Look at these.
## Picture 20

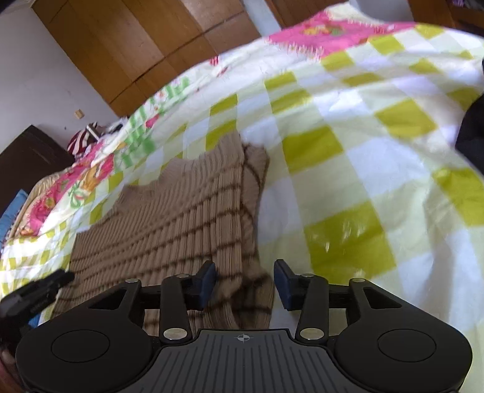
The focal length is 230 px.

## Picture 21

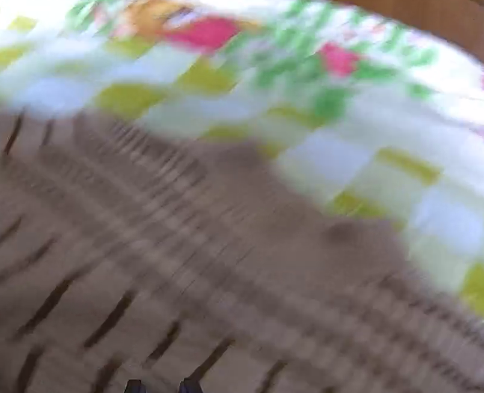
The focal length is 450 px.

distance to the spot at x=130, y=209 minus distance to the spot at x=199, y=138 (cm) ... -7.8
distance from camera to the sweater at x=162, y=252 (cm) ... 24.6
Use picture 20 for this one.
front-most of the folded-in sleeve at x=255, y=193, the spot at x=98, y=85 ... folded-in sleeve at x=255, y=193
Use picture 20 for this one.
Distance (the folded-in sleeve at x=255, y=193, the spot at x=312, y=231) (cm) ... 6.7
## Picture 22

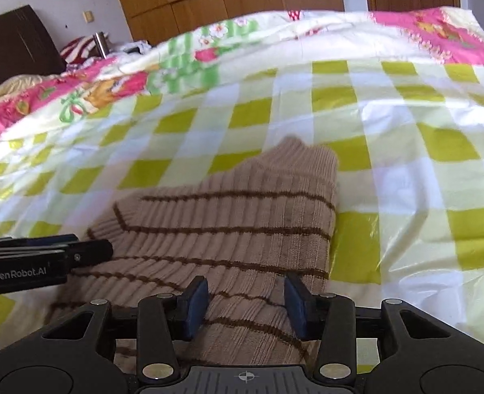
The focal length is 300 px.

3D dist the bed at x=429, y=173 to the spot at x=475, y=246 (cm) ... 7.8
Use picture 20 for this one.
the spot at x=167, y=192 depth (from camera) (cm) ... 31.7
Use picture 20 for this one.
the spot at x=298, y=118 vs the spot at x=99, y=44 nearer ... spot at x=298, y=118
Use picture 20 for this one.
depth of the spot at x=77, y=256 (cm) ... 34.5
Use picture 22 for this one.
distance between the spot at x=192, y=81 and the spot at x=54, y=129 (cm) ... 38.3
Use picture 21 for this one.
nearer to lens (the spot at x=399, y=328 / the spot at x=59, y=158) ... spot at x=399, y=328
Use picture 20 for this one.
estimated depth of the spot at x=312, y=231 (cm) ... 16.2
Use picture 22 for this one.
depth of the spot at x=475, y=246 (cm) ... 15.8
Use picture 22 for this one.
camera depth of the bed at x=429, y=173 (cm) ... 21.5
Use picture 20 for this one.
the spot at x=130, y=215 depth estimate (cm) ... 33.1
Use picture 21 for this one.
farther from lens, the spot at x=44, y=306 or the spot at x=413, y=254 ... spot at x=413, y=254
